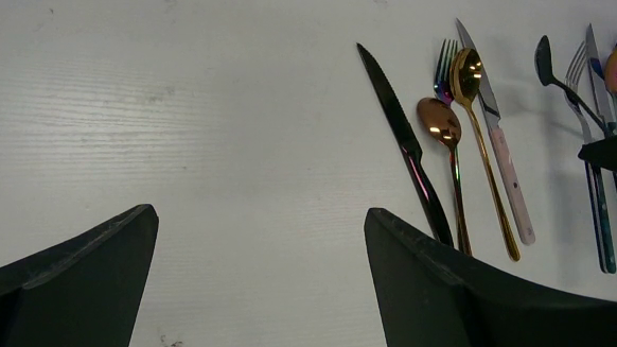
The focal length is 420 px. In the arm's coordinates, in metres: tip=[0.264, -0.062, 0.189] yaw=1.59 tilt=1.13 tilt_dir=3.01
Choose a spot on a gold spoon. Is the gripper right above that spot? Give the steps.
Gold spoon: pixel (466, 66)
Spot straight below the gripper: (200, 240)
Offset right in the image ≈ 0.240 m
Offset up in the image ≈ 0.164 m
Image right, in the arm's axes = (cos(yaw), sin(yaw)) = (cos(1.59), sin(1.59)) = (-0.019, 1.000)
Image up, in the arm's axes = (-sin(yaw), cos(yaw)) = (-1.000, -0.019)
Move = offset right × image right + offset up × image up = 0.240 × (-0.019, 1.000) + 0.164 × (-1.000, -0.019) = (-0.169, 0.237) m
Goal = tip + move = (0.264, -0.062) + (-0.169, 0.237) = (0.095, 0.175) m
Distance to move = √((-0.169)² + 0.237²) = 0.291 m
Lined up (within 0.02 m)? 0.291 ≥ 0.02, so no
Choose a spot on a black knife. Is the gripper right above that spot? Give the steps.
Black knife: pixel (403, 132)
Spot straight below the gripper: (200, 240)
Offset right in the image ≈ 0.178 m
Offset up in the image ≈ 0.099 m
Image right, in the arm's axes = (cos(yaw), sin(yaw)) = (cos(1.59), sin(1.59)) = (-0.019, 1.000)
Image up, in the arm's axes = (-sin(yaw), cos(yaw)) = (-1.000, -0.019)
Move = offset right × image right + offset up × image up = 0.178 × (-0.019, 1.000) + 0.099 × (-1.000, -0.019) = (-0.102, 0.176) m
Goal = tip + move = (0.264, -0.062) + (-0.102, 0.176) = (0.162, 0.114) m
Distance to move = √((-0.102)² + 0.176²) = 0.203 m
Lined up (within 0.02 m)? 0.203 ≥ 0.02, so no
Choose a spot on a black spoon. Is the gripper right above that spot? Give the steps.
Black spoon: pixel (542, 55)
Spot straight below the gripper: (200, 240)
Offset right in the image ≈ 0.342 m
Offset up in the image ≈ 0.192 m
Image right, in the arm's axes = (cos(yaw), sin(yaw)) = (cos(1.59), sin(1.59)) = (-0.019, 1.000)
Image up, in the arm's axes = (-sin(yaw), cos(yaw)) = (-1.000, -0.019)
Move = offset right × image right + offset up × image up = 0.342 × (-0.019, 1.000) + 0.192 × (-1.000, -0.019) = (-0.198, 0.338) m
Goal = tip + move = (0.264, -0.062) + (-0.198, 0.338) = (0.066, 0.276) m
Distance to move = √((-0.198)² + 0.338²) = 0.392 m
Lined up (within 0.02 m)? 0.392 ≥ 0.02, so no
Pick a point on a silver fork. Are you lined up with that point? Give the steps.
Silver fork: pixel (594, 177)
Spot straight below the gripper: (200, 240)
Offset right in the image ≈ 0.389 m
Offset up in the image ≈ 0.067 m
Image right, in the arm's axes = (cos(yaw), sin(yaw)) = (cos(1.59), sin(1.59)) = (-0.019, 1.000)
Image up, in the arm's axes = (-sin(yaw), cos(yaw)) = (-1.000, -0.019)
Move = offset right × image right + offset up × image up = 0.389 × (-0.019, 1.000) + 0.067 × (-1.000, -0.019) = (-0.074, 0.388) m
Goal = tip + move = (0.264, -0.062) + (-0.074, 0.388) = (0.190, 0.326) m
Distance to move = √((-0.074)² + 0.388²) = 0.395 m
Lined up (within 0.02 m)? 0.395 ≥ 0.02, so no
